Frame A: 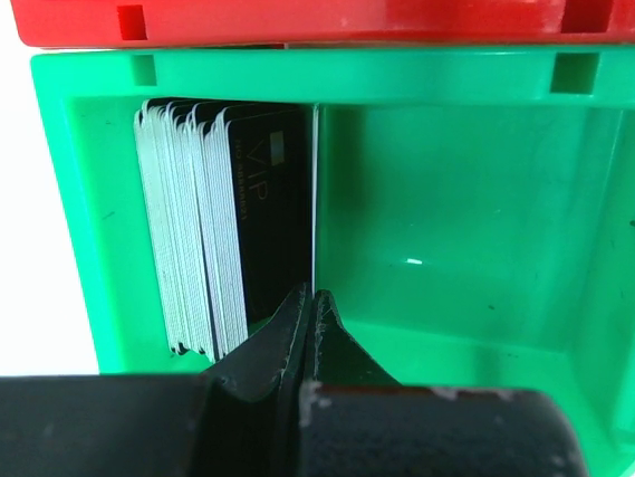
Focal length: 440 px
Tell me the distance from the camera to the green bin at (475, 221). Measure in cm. The distance from the camera to the green bin at (475, 221) is 16.5 cm.
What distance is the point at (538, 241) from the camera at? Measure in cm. The point at (538, 241) lies at roughly 16.0 cm from the camera.
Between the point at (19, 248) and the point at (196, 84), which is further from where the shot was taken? Between the point at (19, 248) and the point at (196, 84), the one that lies farther from the camera is the point at (19, 248).
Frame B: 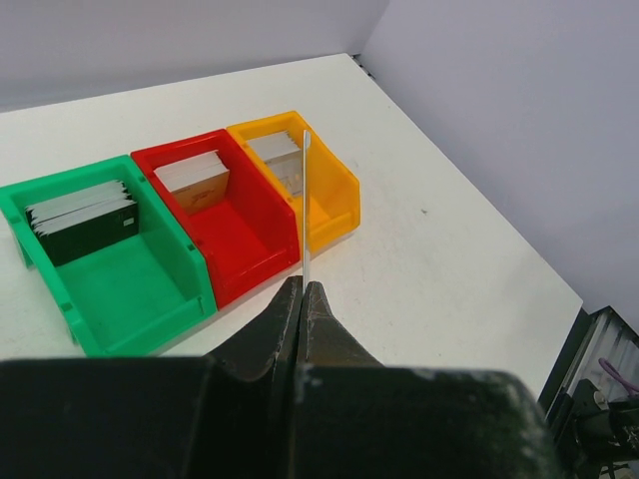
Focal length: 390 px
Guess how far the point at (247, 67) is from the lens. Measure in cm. The point at (247, 67) has a depth from the camera of 69.5 cm.
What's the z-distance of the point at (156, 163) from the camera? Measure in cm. The camera's distance to the point at (156, 163) comes out to 42.4 cm.
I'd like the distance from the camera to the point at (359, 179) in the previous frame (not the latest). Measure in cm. The depth of the point at (359, 179) in the previous frame (not the latest) is 17.4 cm.
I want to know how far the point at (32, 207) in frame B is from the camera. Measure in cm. The estimated depth of the point at (32, 207) in frame B from the camera is 35.2 cm.
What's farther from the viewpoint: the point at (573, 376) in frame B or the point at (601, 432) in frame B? When the point at (573, 376) in frame B and the point at (601, 432) in frame B are compared by camera distance, the farther is the point at (573, 376) in frame B.
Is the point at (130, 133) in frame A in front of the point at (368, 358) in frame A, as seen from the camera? no
